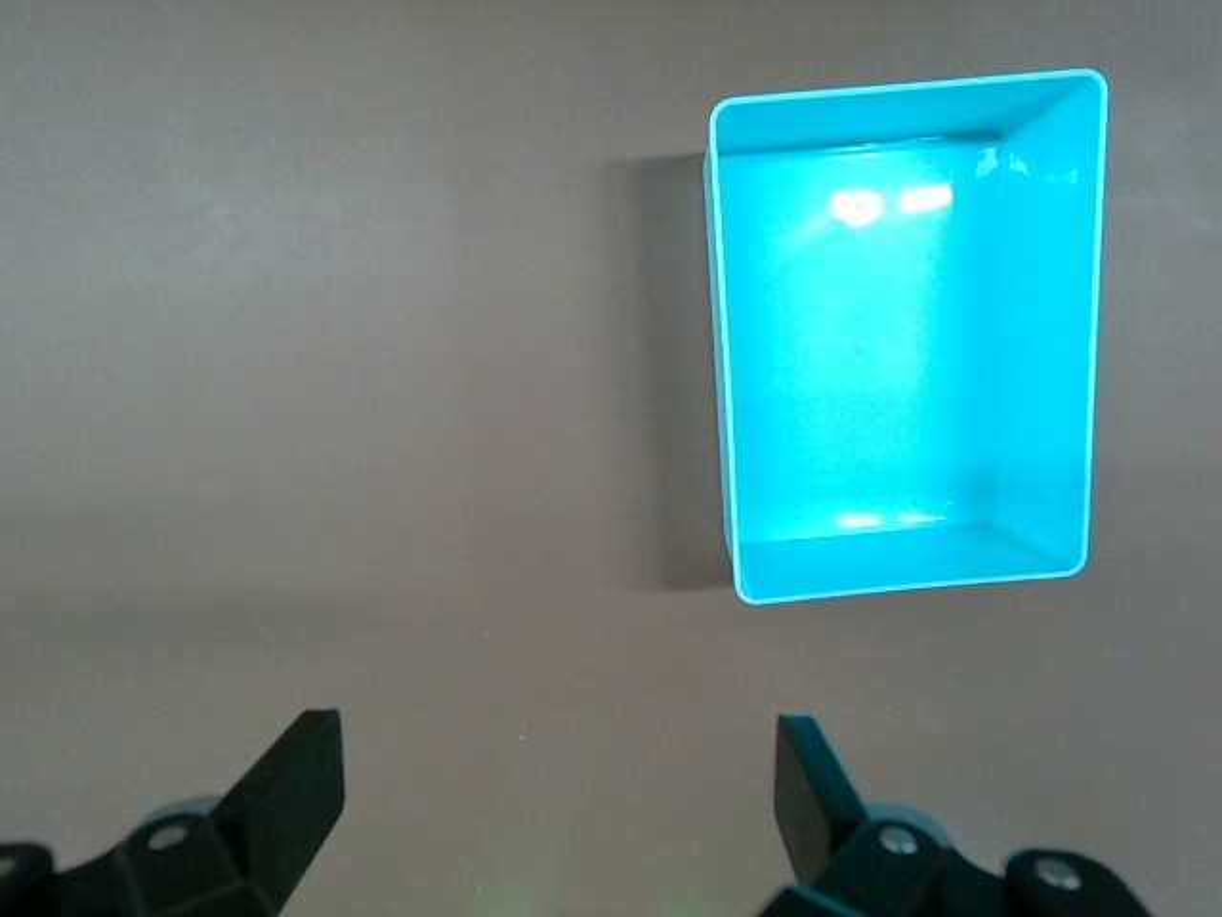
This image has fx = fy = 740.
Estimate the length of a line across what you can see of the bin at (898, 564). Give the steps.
True size ≈ 32.2 cm
Edges: (903, 85), (930, 587)
Apparent size = √((930 − 903)² + (587 − 85)²) = 503 px
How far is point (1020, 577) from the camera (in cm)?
49.9
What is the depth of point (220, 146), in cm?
53.0
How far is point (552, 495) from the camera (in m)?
0.585
